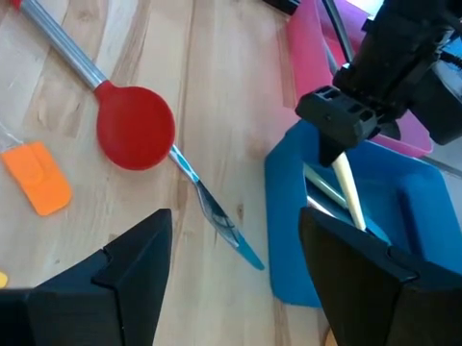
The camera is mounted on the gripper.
Which side of the red spoon at 135,124 needs a block so the orange spatula at 28,161 can't slide sideways into it, left or right, from the camera's view? Answer: left
Which way would a fan aimed from the red spoon at 135,124 at the orange spatula at 28,161 push the air, left or right as seen by the camera? Answer: left
